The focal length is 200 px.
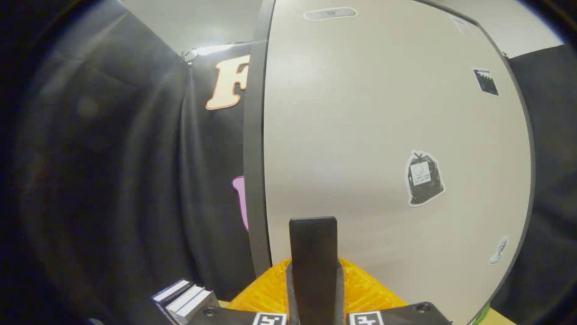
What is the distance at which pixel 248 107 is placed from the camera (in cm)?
16.5

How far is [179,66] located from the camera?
0.847 m

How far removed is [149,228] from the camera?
1.898 feet

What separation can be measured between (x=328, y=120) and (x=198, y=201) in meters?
0.786

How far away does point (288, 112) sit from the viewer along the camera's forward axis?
16.2 centimetres

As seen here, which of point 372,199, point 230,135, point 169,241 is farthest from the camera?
point 230,135

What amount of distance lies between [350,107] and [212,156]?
2.527 ft

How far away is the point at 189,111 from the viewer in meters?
0.882

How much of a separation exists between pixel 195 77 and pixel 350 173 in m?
1.115

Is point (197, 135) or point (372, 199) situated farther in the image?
point (197, 135)

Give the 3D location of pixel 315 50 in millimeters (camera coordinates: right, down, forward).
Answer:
(22, -126, 168)

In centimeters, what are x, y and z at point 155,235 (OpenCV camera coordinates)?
(-50.9, 29.1, 59.2)

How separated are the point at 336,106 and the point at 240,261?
80.4 cm

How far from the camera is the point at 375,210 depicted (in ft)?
0.492

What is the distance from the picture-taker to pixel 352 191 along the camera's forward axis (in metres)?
0.153

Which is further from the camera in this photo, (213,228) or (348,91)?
(213,228)

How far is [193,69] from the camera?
96.0 cm
